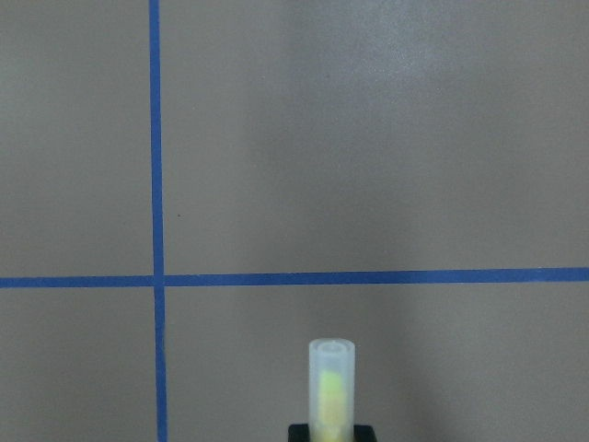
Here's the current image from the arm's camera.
viewer distance to the spot at pixel (361, 90): 13.5 inches
the spot at pixel (525, 159) distance from the spot at pixel (557, 93): 2.1 inches
range to the spot at pixel (401, 58): 13.2 inches
camera-to-spot at pixel (190, 258) distance: 14.6 inches
greater camera distance (the spot at pixel (479, 395), the spot at pixel (12, 198)): the spot at pixel (12, 198)
the spot at pixel (525, 159) camera distance: 12.5 inches
the spot at pixel (557, 93) distance to camera: 12.3 inches
